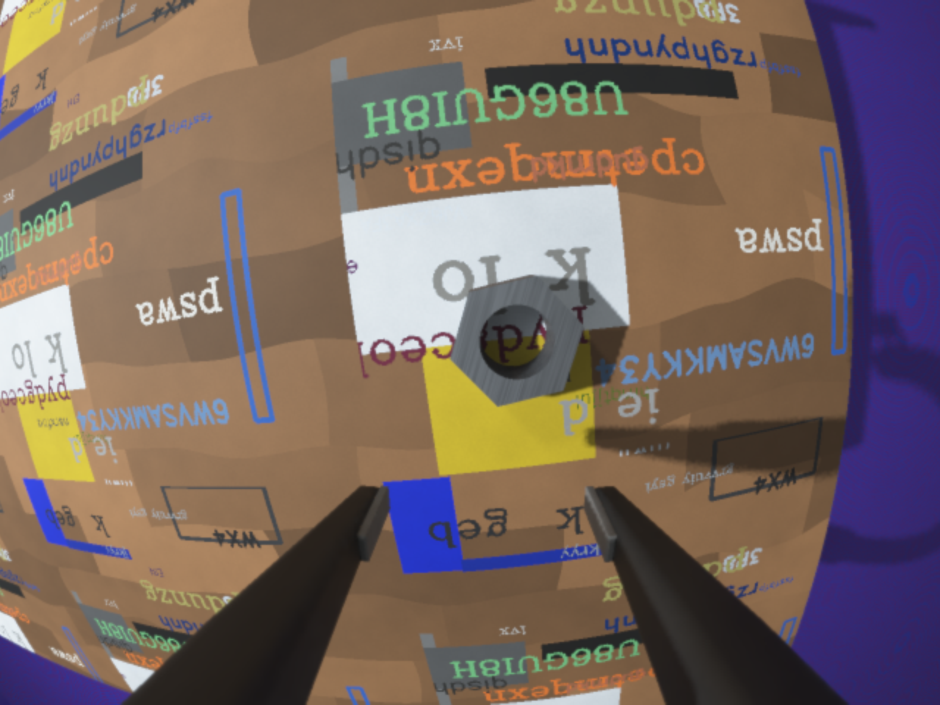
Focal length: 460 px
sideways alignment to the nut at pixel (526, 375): 1.3 centimetres right
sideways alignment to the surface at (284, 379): 8.0 centimetres left
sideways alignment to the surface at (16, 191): 25.9 centimetres left
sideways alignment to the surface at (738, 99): 10.3 centimetres right
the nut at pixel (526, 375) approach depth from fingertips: 4.9 centimetres
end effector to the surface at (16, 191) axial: 6.0 centimetres
